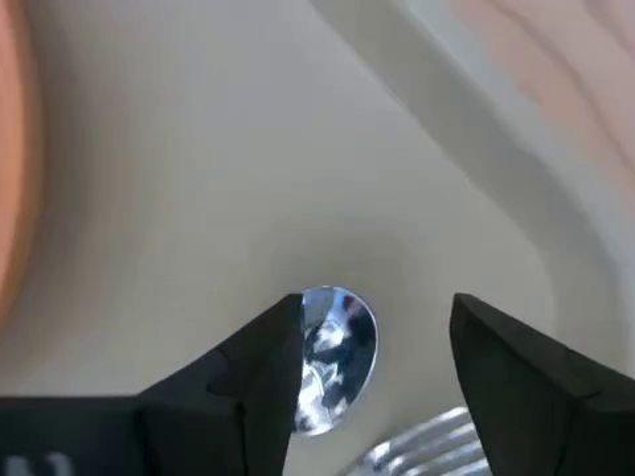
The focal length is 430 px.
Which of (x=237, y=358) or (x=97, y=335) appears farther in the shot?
(x=97, y=335)

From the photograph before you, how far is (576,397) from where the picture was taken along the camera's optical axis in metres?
0.058

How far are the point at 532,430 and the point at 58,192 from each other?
14.6 centimetres

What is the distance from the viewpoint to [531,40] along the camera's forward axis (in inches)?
5.09

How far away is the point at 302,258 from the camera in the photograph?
13.9 cm

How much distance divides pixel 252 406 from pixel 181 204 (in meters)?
0.092

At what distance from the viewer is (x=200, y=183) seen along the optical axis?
0.456ft

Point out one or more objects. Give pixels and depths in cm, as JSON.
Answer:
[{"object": "fork", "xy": [429, 443], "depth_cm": 14.1}, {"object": "spoon", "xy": [331, 356], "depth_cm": 13.8}]

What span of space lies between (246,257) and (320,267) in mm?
24

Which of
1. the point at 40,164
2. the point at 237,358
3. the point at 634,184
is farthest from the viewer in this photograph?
the point at 40,164

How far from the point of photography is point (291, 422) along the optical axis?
9.1 cm

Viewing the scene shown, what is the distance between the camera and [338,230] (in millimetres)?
138

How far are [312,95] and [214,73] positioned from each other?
3.1cm

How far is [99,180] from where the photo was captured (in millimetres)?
141

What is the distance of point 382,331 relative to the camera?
5.48 inches

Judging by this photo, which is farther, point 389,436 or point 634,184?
point 389,436

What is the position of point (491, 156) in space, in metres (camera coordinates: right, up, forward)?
(0.053, 0.025, 0.131)

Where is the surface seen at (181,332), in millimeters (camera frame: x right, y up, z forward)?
(-44, -31, 144)
